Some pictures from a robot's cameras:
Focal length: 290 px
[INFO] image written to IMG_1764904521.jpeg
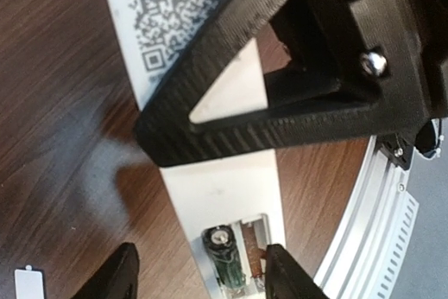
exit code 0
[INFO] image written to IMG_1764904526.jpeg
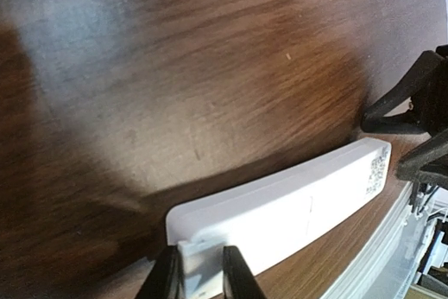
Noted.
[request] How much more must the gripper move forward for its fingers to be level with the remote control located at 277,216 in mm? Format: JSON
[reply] {"estimate_mm": 14}
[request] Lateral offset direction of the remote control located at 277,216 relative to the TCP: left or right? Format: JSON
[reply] {"estimate": "right"}
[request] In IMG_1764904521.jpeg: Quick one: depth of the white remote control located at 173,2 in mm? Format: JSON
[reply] {"estimate_mm": 69}
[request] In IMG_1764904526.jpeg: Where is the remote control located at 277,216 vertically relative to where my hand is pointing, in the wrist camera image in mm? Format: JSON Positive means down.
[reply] {"down_mm": -6}
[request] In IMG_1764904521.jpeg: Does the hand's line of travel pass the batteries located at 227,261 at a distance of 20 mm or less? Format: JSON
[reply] {"estimate": true}
